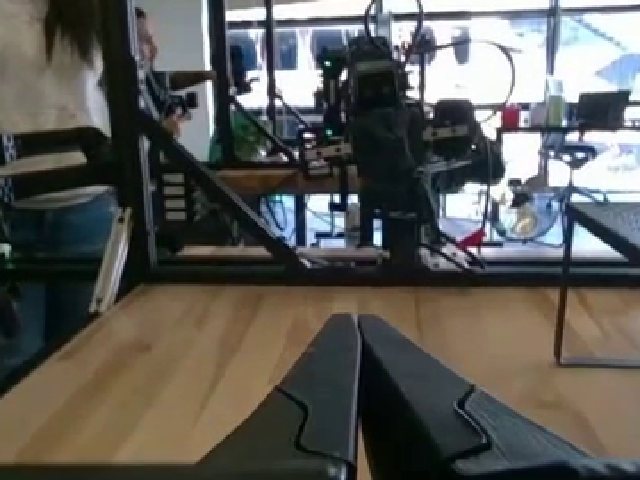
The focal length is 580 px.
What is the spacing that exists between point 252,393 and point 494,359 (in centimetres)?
23.2

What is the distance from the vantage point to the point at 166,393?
1.665 ft

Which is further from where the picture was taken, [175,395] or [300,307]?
[300,307]

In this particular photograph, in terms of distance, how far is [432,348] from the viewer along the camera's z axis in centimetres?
58.0

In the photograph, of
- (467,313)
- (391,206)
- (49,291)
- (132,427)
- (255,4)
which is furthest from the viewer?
(255,4)

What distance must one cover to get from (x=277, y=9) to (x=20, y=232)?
14.377ft

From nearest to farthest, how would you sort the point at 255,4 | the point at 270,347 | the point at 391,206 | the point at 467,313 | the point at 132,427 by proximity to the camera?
the point at 132,427, the point at 270,347, the point at 467,313, the point at 391,206, the point at 255,4

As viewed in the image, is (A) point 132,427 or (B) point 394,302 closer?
(A) point 132,427

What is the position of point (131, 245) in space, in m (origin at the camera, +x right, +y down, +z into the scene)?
(-0.260, 0.007, 0.798)

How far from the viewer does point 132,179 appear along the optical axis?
30.36 inches

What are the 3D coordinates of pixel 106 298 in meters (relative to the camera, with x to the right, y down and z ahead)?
(-0.265, 0.073, 0.714)

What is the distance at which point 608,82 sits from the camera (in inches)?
175.24

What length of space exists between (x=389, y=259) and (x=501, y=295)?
0.502 ft

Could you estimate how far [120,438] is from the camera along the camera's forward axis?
0.44 metres

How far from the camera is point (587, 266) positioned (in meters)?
0.77

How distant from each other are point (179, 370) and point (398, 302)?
0.29 m

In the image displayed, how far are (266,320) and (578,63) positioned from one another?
179.55 inches

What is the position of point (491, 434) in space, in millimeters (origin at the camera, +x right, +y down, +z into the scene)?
(19, 21, 63)

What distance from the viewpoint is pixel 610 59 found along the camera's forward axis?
4.42m

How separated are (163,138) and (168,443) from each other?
0.44 metres

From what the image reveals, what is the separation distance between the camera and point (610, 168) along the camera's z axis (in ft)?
14.94

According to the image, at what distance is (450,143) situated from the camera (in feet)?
2.04

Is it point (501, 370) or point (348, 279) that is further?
point (348, 279)
